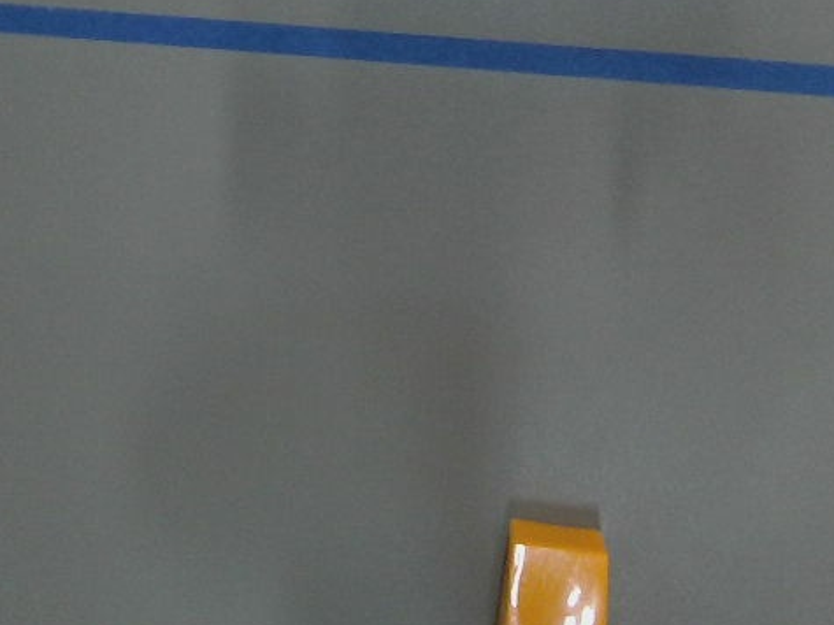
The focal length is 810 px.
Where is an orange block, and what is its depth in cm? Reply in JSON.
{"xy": [553, 590], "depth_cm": 25.8}
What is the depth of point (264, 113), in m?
0.278
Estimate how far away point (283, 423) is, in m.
0.286
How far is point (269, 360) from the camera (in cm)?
28.5
